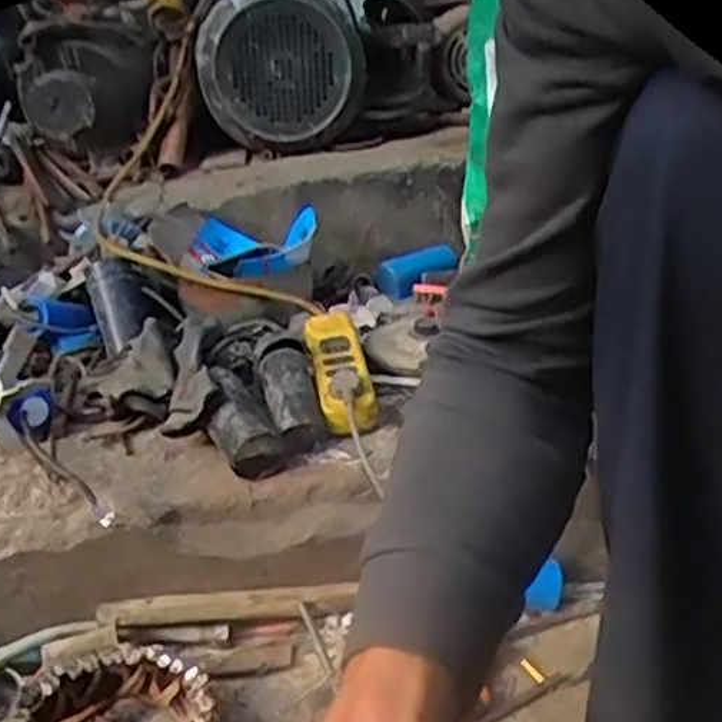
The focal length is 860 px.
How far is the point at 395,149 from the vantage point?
4.167ft

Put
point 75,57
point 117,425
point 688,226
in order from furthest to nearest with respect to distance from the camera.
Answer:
point 75,57
point 117,425
point 688,226

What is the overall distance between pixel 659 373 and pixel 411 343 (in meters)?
0.71

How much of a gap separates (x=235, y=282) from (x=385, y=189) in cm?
33.4

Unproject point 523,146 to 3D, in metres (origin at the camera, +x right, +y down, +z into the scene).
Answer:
(0.063, -0.083, 0.331)

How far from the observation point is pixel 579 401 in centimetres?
42.2

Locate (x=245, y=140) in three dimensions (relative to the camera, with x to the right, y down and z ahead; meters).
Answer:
(-0.177, -0.337, 1.331)

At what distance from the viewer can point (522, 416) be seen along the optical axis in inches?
15.38

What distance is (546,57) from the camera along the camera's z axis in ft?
1.02

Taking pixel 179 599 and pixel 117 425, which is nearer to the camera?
pixel 179 599

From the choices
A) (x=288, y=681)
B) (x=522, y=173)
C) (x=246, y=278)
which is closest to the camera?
(x=522, y=173)

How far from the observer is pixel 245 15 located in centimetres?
127.2

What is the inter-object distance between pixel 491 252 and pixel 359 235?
909 mm

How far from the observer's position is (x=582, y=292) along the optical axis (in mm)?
360

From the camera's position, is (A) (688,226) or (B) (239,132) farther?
(B) (239,132)

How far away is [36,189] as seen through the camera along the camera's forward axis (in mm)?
1240

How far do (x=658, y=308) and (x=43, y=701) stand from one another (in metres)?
0.61

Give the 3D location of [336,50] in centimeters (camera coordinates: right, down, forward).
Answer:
(-3.6, -47.0, 131.5)

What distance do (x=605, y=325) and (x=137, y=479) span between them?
587mm

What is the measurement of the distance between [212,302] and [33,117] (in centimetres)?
51.8

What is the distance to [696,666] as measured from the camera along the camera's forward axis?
0.37 m

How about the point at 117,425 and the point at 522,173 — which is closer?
the point at 522,173

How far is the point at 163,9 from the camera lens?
54.87 inches
